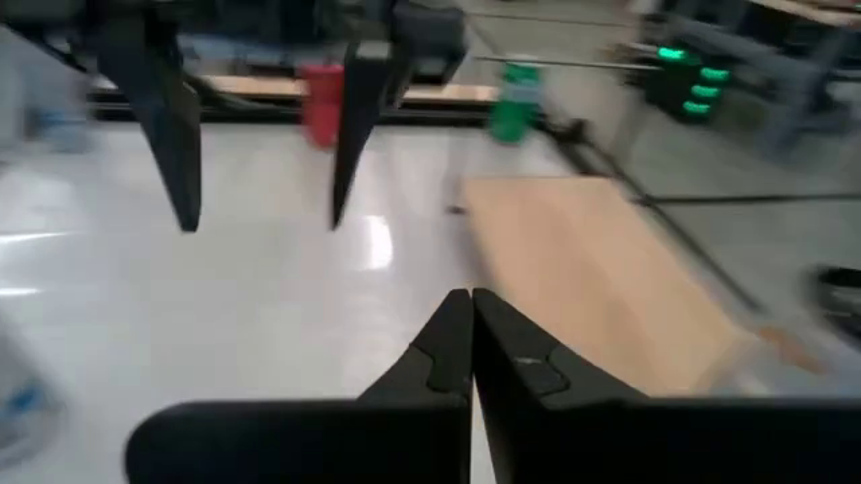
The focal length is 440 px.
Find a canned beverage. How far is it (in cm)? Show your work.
Location: (518, 102)
Edge pixels: (507, 142), (528, 59)
Size in the image = √((528 − 507)² + (142 − 59)²) = 86 px
Real size ≈ 12.1 cm
Depth = focal length × real size / size in the image = 440 × 12.1 / 86 = 61.9 cm
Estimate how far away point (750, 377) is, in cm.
32.7
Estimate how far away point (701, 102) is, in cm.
308.4
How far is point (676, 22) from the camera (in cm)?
322.5
